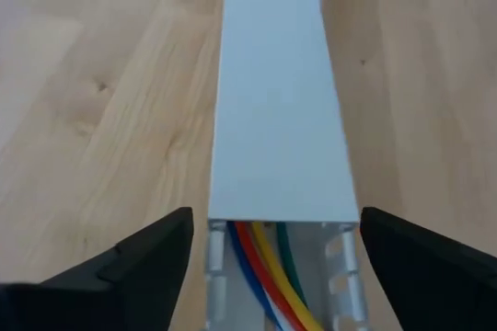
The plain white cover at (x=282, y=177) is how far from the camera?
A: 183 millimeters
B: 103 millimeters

B

